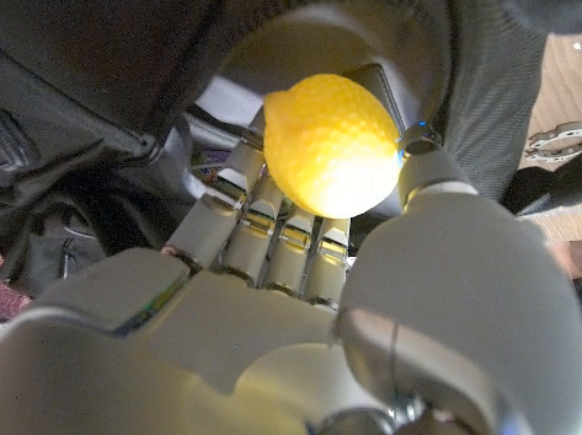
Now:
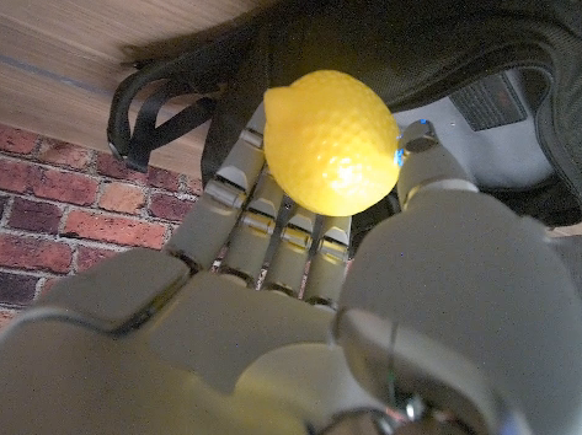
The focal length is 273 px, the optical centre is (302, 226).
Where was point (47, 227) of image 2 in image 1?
out of view
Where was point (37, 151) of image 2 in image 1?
out of view
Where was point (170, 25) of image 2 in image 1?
out of view
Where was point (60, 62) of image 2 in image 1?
out of view
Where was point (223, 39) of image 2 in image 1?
out of view
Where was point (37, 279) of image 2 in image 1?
out of view
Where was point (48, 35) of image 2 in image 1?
out of view
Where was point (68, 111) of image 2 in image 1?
out of view
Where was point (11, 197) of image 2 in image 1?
out of view
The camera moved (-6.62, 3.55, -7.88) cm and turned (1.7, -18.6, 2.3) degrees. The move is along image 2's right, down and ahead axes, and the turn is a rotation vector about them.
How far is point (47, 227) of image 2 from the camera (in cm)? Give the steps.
Same point in image 1: out of view, so can't triangulate
Estimated depth ≈ 56.7 cm
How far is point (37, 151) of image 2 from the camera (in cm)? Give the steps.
Same point in image 1: out of view, so can't triangulate
Estimated depth ≈ 56.8 cm
